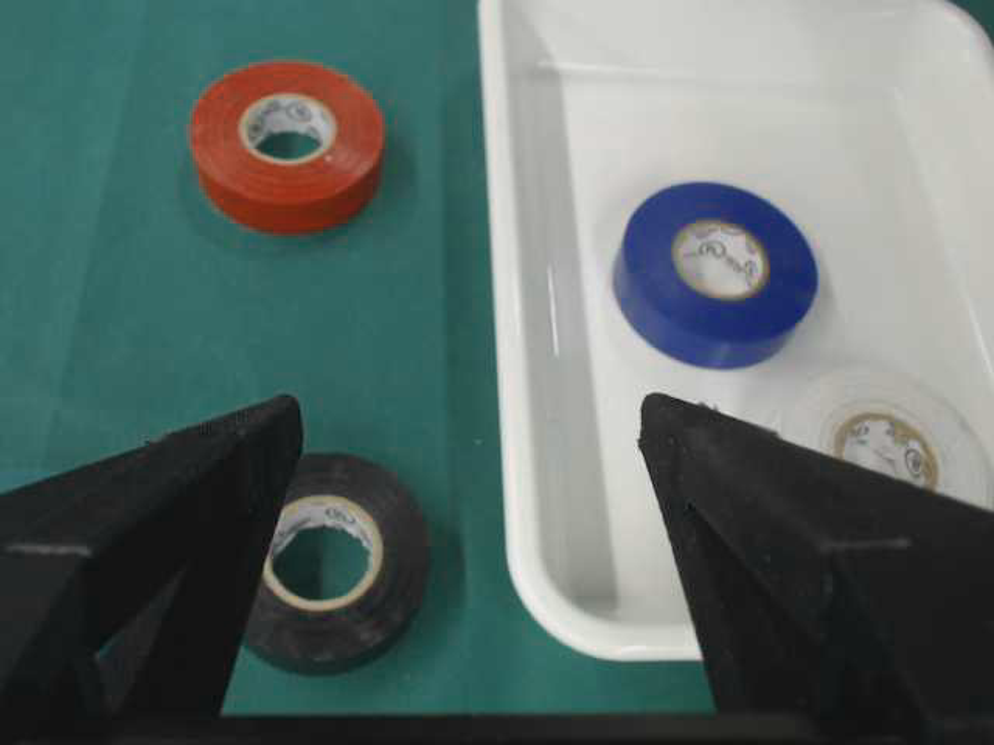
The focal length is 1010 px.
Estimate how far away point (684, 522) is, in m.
0.135
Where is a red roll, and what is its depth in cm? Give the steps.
Location: (312, 193)
Edges: (191, 148), (382, 148)
Apparent size = 382 − 191 = 191 px
Actual size ≈ 6.9 cm
Depth = focal length × actual size ÷ apparent size = 1010 × 6.9 ÷ 191 = 36.5 cm
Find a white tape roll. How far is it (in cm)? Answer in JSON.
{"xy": [867, 418], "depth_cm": 34.4}
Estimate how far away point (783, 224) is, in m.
0.379
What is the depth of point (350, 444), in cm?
33.5
